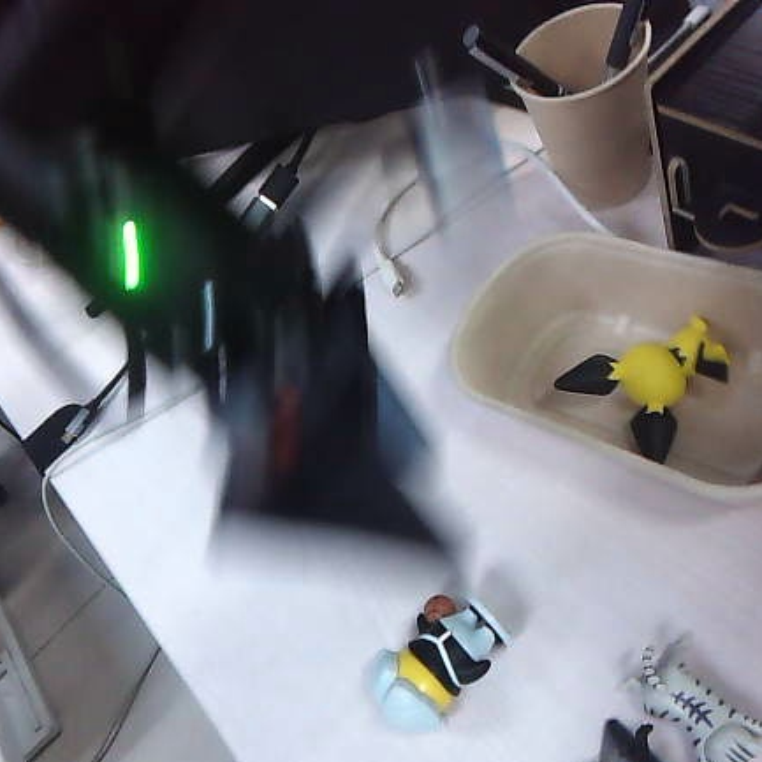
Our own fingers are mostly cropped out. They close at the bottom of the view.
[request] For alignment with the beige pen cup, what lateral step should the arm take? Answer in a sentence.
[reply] To line the gripper up with the beige pen cup, it needs to move 4.8 inches to the right.
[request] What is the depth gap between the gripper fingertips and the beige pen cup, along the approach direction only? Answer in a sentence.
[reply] Ignoring sideways offset, the beige pen cup is ahead of the fingertips along the tool axis by 15.5 inches.
